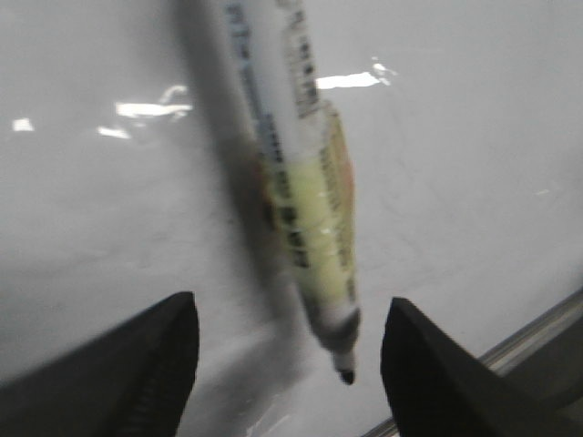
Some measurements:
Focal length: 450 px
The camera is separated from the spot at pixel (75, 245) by 4.1 inches.
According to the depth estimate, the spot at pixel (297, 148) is 3.5 inches from the camera.
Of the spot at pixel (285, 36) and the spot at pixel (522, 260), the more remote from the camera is the spot at pixel (522, 260).
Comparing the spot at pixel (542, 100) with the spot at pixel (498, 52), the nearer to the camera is the spot at pixel (498, 52).
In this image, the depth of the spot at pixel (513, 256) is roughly 8.6 inches.
